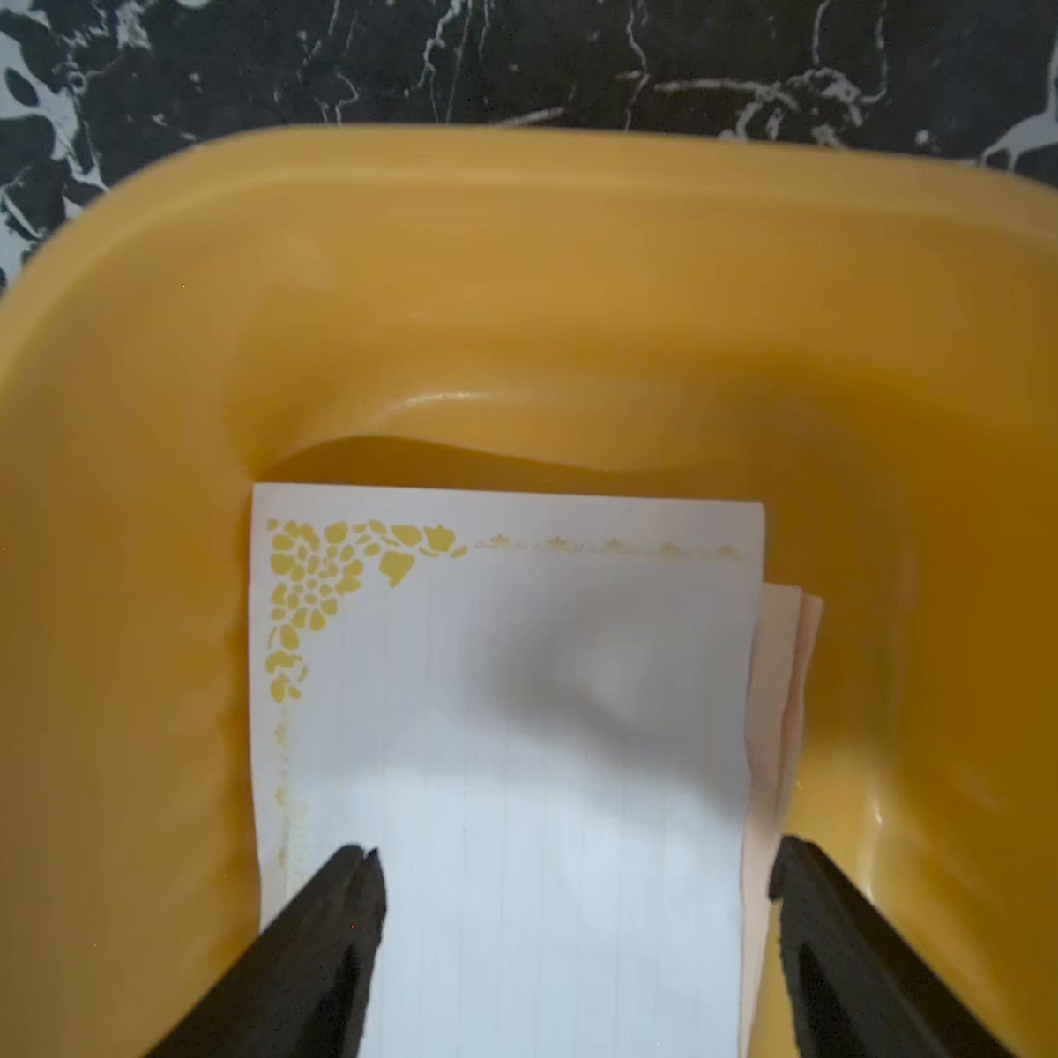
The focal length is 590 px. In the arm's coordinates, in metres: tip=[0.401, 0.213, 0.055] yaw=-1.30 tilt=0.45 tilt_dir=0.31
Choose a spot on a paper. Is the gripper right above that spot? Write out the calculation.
Paper: pixel (508, 733)
Going straight down, the gripper lands at: (584, 821)
Offset right in the picture ≈ -0.015 m
Offset up in the picture ≈ 0.014 m
Picture right, in the arm's axes = (cos(yaw), sin(yaw)) = (cos(-1.30), sin(-1.30)) = (0.267, -0.964)
Picture up, in the arm's axes = (-sin(yaw), cos(yaw)) = (0.964, 0.267)
Move = offset right × picture right + offset up × picture up = -0.015 × (0.267, -0.964) + 0.014 × (0.964, 0.267) = (0.009, 0.018) m
Goal = tip + move = (0.401, 0.213) + (0.009, 0.018) = (0.410, 0.231) m
Length of the move = √(0.009² + 0.018²) = 0.02012 m
Lined up (within 0.02 m)? 0.02012 ≥ 0.02, so no
